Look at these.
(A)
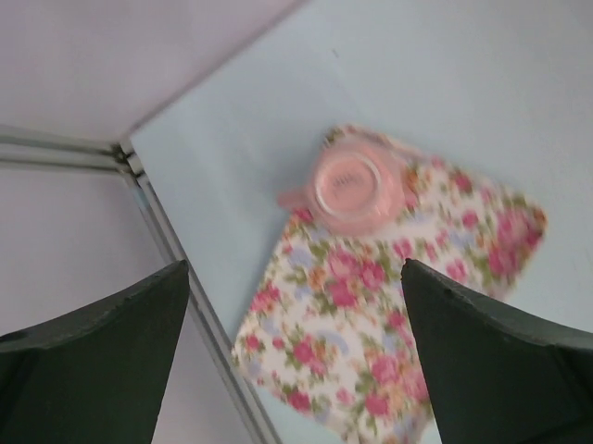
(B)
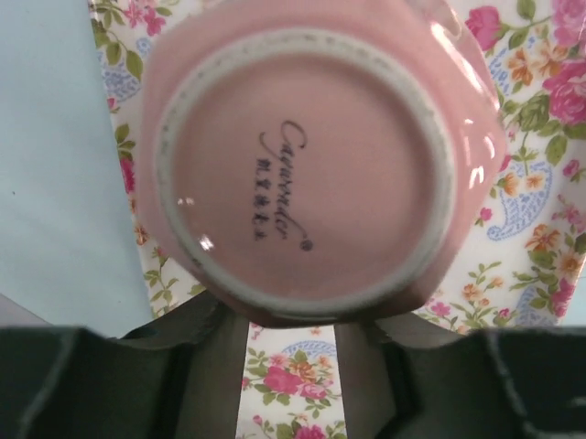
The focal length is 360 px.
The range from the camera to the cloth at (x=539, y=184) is 15.9 centimetres.
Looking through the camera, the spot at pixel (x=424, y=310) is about 19.5 centimetres away.
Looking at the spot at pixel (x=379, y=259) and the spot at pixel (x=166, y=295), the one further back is the spot at pixel (x=166, y=295).
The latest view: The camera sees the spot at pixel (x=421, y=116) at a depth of 7.4 centimetres.
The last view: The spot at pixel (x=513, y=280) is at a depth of 18.1 centimetres.
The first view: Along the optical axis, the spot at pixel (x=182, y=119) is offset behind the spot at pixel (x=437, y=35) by 8.5 centimetres.
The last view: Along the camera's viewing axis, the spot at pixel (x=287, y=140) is 7.6 centimetres out.
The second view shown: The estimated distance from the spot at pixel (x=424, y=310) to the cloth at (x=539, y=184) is 8.4 centimetres.
